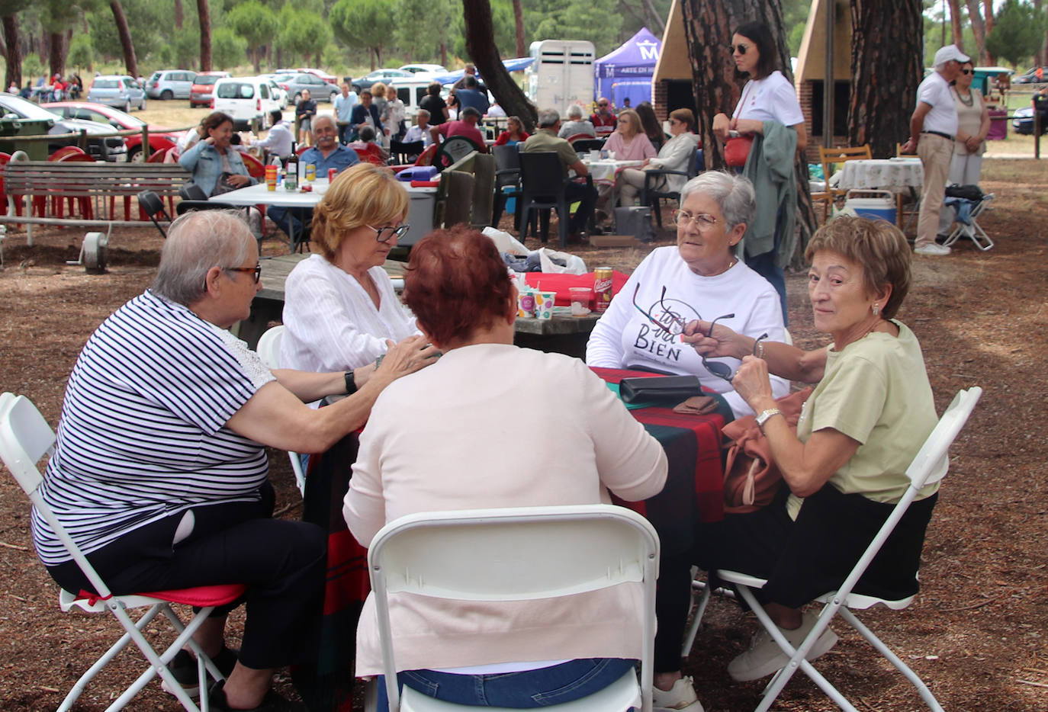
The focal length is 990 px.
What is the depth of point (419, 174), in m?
8.422
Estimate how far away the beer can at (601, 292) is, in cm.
388.9
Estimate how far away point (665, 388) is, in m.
2.564
